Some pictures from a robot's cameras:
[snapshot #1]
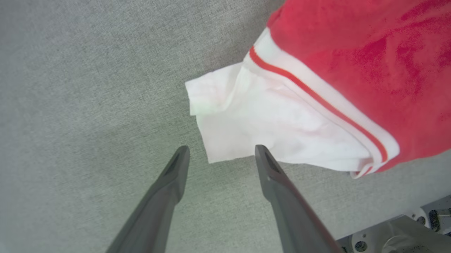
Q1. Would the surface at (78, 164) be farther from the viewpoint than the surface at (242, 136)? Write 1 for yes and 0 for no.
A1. 1

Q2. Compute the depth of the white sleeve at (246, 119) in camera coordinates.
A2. 126 millimeters

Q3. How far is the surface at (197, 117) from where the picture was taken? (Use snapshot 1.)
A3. 140 millimeters

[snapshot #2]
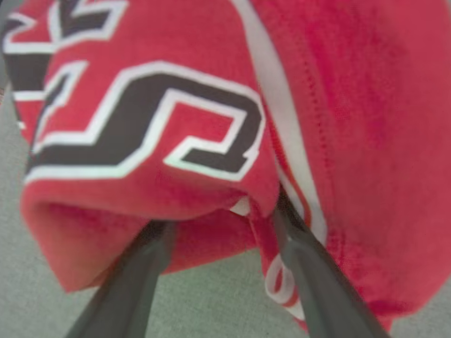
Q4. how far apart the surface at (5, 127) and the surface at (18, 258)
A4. 92 millimeters

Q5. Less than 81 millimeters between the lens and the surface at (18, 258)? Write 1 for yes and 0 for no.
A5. 0

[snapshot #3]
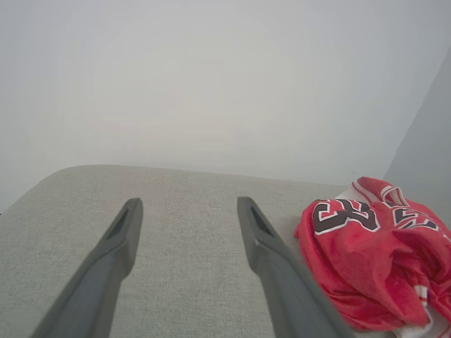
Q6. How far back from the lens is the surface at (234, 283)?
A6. 255 millimeters

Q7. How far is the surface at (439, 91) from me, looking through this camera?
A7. 662 millimeters

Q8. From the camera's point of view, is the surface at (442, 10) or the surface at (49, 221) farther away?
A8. the surface at (442, 10)

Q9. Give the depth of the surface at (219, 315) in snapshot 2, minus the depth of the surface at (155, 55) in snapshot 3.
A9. -413 millimeters

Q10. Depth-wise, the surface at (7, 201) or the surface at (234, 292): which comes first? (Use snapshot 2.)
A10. the surface at (234, 292)

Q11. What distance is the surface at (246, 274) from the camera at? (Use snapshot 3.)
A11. 268 millimeters

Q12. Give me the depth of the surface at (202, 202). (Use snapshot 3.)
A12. 374 millimeters

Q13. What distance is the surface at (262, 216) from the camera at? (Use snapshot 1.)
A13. 147 millimeters

